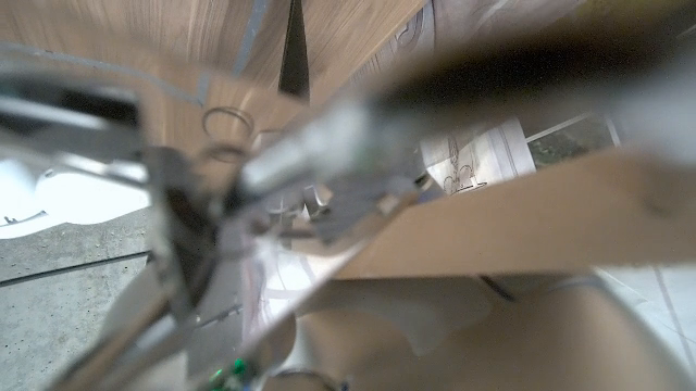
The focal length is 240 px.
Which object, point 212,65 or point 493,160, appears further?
point 212,65

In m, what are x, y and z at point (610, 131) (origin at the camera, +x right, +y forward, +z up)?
(0.283, 0.256, 0.068)

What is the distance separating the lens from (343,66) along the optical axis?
568mm

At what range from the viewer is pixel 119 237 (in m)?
0.582

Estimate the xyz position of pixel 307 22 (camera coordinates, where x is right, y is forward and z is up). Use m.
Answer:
(-0.064, 0.434, 0.296)

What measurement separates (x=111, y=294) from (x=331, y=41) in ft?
2.337

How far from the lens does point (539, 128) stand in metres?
0.311

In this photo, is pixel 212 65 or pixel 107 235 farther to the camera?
pixel 107 235

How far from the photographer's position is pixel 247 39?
0.448 metres

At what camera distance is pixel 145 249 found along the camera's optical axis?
60.1cm

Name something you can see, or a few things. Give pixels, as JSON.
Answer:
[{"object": "blurred tan bar", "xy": [522, 222]}]

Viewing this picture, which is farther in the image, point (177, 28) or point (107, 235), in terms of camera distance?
point (107, 235)

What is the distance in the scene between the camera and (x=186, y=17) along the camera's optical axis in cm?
38.8

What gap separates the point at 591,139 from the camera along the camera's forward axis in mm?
269

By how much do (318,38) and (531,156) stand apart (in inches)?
16.23

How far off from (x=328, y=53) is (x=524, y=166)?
1.374 feet

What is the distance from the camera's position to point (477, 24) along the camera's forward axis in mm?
386

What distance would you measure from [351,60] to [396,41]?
0.333 feet
